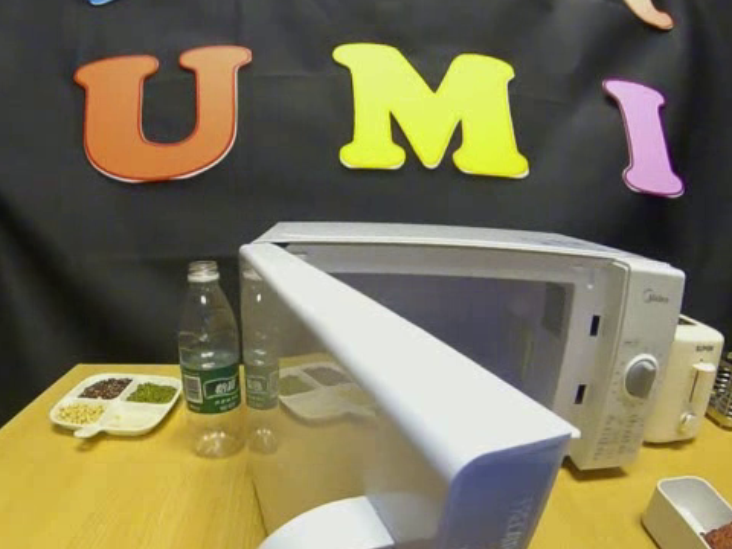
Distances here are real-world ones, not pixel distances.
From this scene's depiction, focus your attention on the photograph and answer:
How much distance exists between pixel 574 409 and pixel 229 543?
370mm

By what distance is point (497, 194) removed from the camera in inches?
35.24

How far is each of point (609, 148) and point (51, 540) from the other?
1.13 meters

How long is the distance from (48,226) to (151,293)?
0.24 metres

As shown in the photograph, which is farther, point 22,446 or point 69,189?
point 69,189

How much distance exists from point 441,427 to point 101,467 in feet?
1.53

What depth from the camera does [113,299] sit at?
75.8 cm

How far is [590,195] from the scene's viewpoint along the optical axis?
906 mm

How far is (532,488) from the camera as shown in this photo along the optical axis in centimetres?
9.0

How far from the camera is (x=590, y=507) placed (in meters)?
0.39

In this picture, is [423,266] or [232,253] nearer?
[423,266]

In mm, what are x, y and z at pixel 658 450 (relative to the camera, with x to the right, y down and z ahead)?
(387, 219, 508)

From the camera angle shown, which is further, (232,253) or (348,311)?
(232,253)

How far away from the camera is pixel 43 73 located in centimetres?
69.7

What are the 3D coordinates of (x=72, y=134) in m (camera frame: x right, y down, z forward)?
(-0.489, -0.315, 0.726)

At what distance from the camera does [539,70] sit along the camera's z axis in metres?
0.90

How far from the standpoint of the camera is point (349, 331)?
155mm
